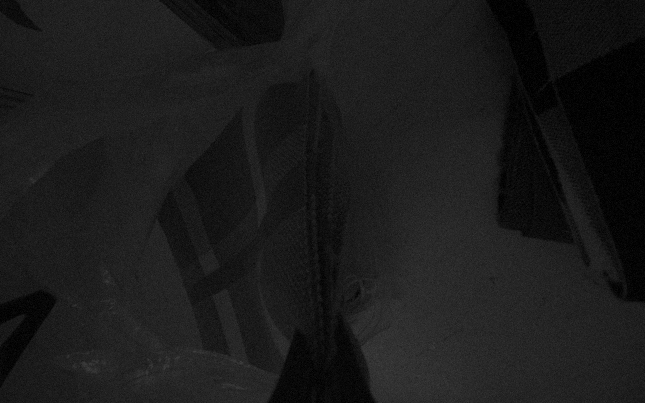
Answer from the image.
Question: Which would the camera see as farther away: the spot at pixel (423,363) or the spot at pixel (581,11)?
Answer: the spot at pixel (423,363)

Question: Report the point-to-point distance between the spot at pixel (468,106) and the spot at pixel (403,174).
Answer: 0.078 m

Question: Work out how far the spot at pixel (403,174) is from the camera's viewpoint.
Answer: 0.231 m

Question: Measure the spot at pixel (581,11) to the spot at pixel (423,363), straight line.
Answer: 0.274 m

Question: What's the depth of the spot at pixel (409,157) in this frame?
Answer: 0.228 m

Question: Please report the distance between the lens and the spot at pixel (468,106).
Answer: 0.204 m

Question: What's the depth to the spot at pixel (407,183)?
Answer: 0.229 m

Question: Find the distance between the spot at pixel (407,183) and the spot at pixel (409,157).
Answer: 0.025 m

